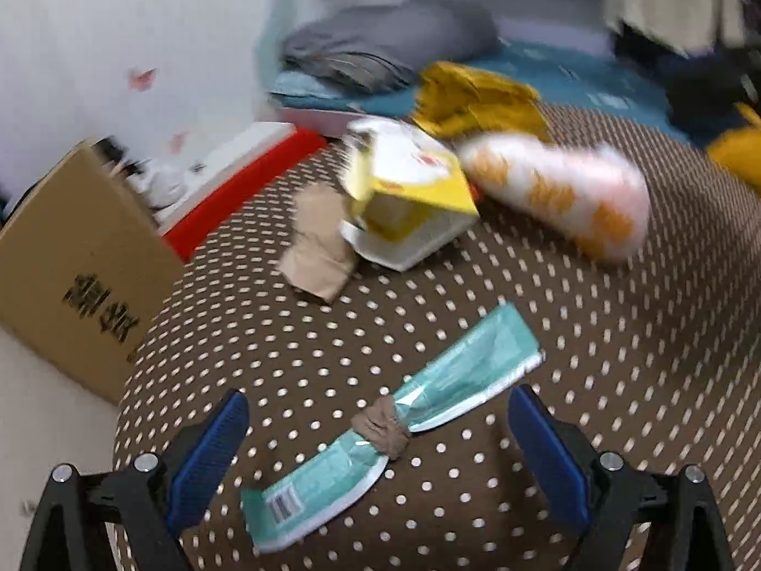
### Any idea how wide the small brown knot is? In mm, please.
15

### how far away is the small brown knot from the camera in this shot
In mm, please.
120

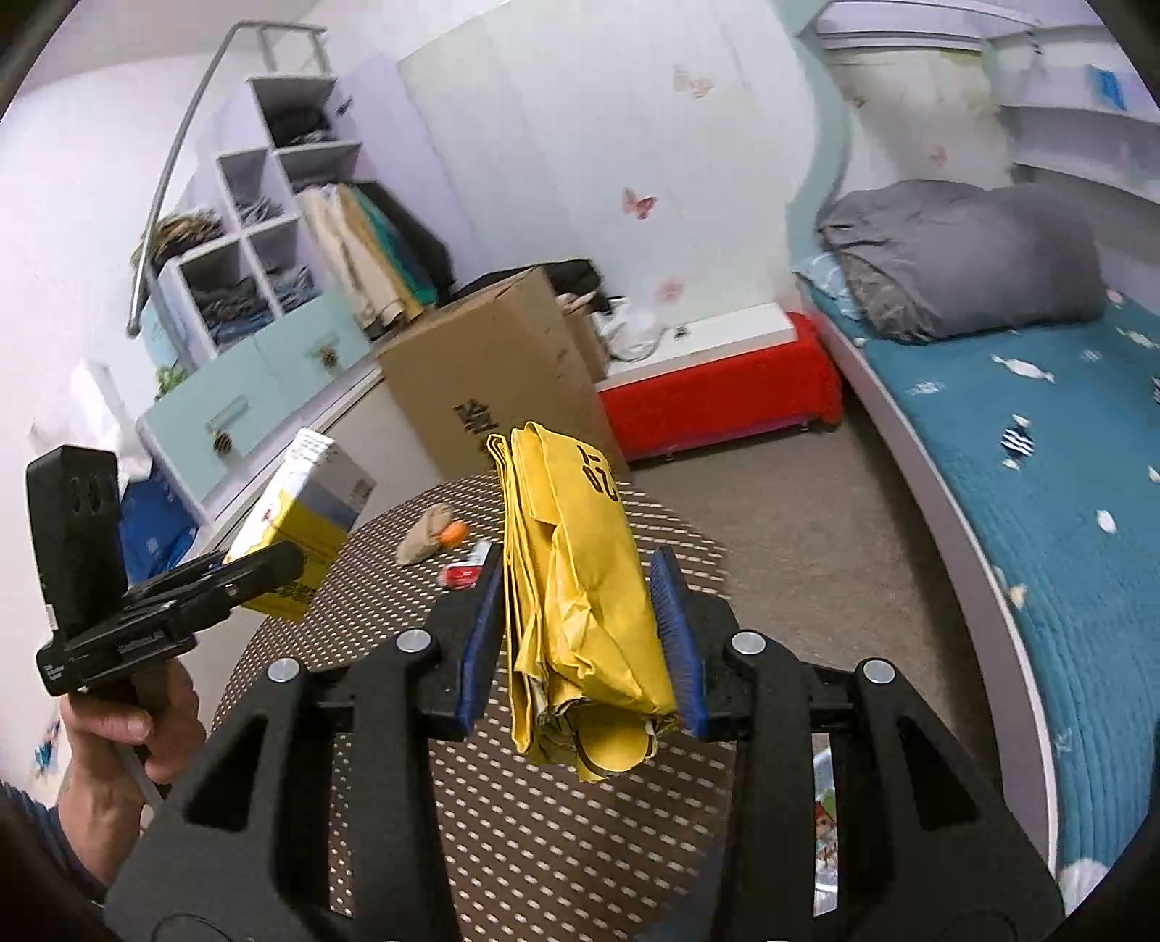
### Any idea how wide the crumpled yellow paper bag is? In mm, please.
33

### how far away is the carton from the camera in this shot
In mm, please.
175

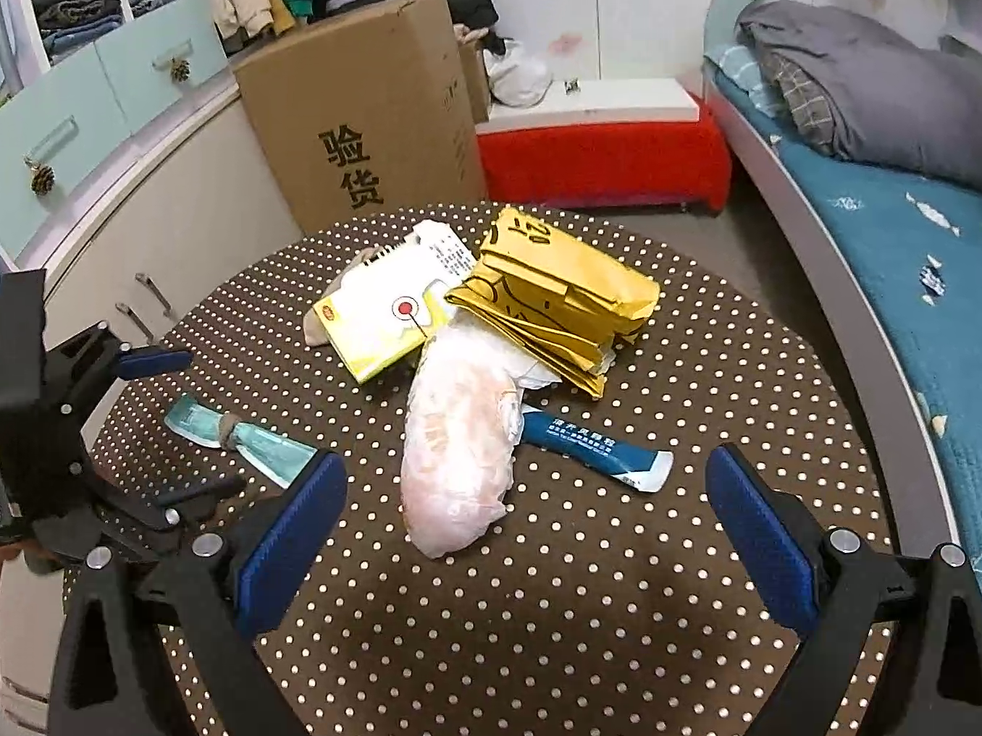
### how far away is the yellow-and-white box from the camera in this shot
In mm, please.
229

